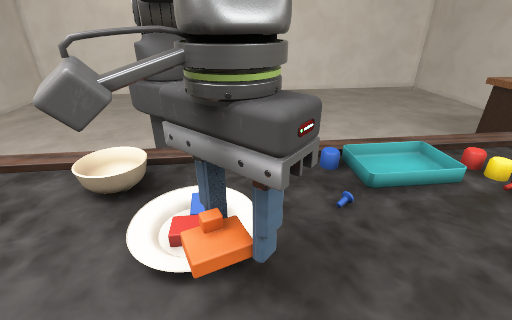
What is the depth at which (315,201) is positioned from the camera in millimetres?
384

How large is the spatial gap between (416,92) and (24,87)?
18.905ft

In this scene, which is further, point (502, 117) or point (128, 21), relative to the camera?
point (128, 21)

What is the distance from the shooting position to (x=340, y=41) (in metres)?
4.277

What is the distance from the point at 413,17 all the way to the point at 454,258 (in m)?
5.122

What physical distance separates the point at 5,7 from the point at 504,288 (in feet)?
16.636

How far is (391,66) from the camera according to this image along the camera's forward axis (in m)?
4.552

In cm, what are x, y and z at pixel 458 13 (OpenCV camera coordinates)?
(283.1, -204.8, 377.3)

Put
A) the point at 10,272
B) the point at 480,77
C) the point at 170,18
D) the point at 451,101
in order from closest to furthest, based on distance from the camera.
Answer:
the point at 10,272 < the point at 170,18 < the point at 480,77 < the point at 451,101

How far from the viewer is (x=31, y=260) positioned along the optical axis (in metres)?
0.288

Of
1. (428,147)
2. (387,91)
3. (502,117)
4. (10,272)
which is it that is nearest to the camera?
(10,272)

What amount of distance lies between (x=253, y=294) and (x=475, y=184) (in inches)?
15.64

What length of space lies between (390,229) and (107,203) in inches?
14.88

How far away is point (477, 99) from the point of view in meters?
3.557

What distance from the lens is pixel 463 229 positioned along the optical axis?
33.1 centimetres

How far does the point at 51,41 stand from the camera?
12.547 ft

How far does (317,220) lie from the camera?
1.137 feet

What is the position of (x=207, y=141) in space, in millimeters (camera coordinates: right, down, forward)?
(-33, -12, 181)

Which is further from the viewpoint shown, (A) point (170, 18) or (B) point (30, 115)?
(B) point (30, 115)

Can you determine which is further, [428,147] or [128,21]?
[128,21]

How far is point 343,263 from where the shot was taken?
28.4 cm

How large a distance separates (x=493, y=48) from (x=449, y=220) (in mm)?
4242

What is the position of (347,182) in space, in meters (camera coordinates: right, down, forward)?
(0.146, 0.036, 0.430)
